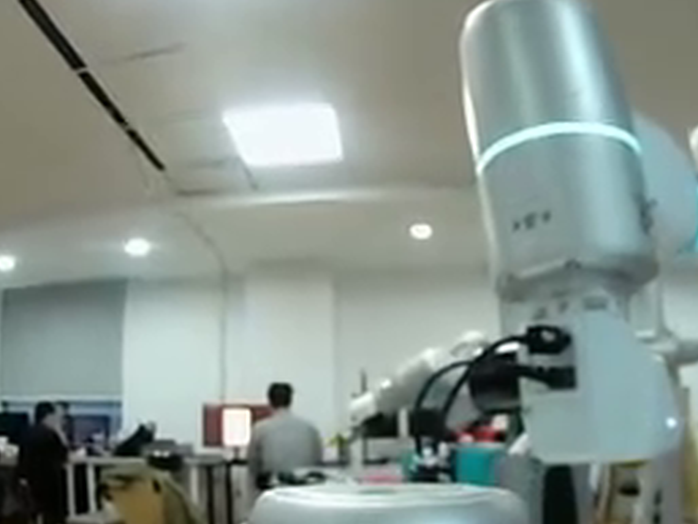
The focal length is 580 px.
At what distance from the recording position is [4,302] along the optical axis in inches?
199.92

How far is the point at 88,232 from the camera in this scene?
4244 mm

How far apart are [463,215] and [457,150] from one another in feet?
2.860

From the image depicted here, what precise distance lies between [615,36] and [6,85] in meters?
2.915

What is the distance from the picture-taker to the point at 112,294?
16.589 ft

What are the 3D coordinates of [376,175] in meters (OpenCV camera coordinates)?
(0.175, -0.584, 3.825)

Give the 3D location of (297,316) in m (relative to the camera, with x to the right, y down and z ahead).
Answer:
(-0.437, 0.454, 4.841)

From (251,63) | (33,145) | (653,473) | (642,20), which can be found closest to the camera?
(653,473)

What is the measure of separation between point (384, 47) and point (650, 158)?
238.2 cm

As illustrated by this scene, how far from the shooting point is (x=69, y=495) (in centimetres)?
430.7

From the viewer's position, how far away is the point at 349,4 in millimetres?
2257

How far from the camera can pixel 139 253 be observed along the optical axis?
4.794 metres

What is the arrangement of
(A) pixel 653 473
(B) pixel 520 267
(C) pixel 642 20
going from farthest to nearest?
(C) pixel 642 20, (A) pixel 653 473, (B) pixel 520 267

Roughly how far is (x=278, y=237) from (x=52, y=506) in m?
2.987

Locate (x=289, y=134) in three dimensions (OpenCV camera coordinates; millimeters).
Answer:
(-349, -744, 3271)

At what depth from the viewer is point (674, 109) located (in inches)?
110.24

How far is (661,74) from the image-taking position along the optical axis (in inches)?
99.47

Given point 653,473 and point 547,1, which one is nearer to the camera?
point 547,1

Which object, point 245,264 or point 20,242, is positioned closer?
point 20,242

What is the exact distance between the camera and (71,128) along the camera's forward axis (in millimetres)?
2971

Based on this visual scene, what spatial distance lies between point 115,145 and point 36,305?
105.22 inches

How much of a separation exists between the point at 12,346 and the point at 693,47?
5.870 m

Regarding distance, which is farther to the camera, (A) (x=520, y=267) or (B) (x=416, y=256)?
(B) (x=416, y=256)
